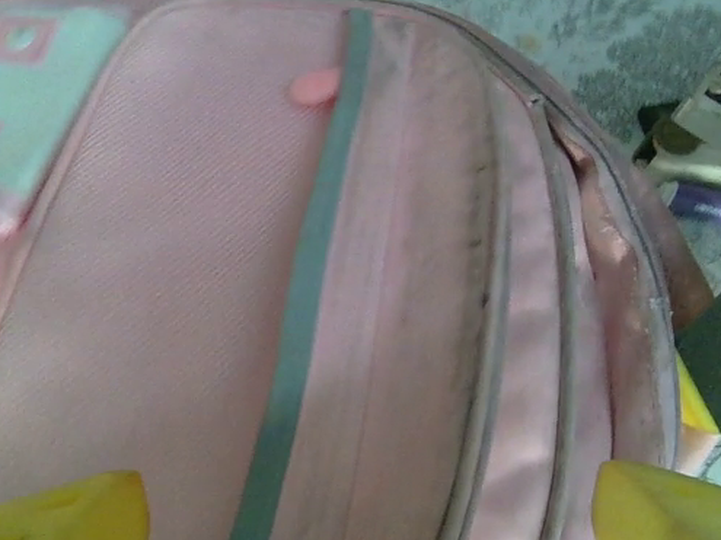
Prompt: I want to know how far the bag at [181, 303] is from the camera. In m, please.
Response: about 0.170 m

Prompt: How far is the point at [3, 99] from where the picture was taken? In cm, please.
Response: about 21.6 cm

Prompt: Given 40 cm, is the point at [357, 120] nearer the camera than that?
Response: yes

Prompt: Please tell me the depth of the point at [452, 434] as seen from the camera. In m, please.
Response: about 0.142 m

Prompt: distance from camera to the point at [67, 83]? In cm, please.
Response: about 22.0 cm

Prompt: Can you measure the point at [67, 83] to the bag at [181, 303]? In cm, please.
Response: about 11.3 cm

